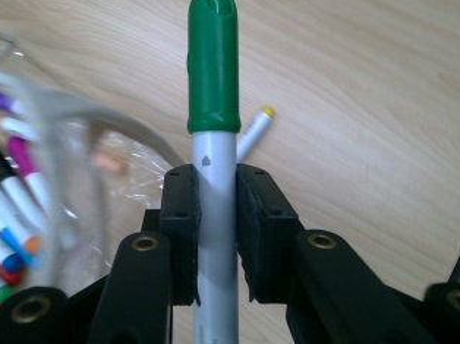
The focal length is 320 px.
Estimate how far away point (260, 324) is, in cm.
26.3
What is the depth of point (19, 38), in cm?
34.0
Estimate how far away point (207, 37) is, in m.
0.11
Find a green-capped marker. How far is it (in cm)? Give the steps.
Location: (213, 31)
Opposite edges: (188, 62), (238, 62)
Apparent span = 238 - 188 = 50 px
Physical span: about 1.8 cm
Distance = focal length * physical span / apparent span = 320 * 1.8 / 50 = 11.5 cm
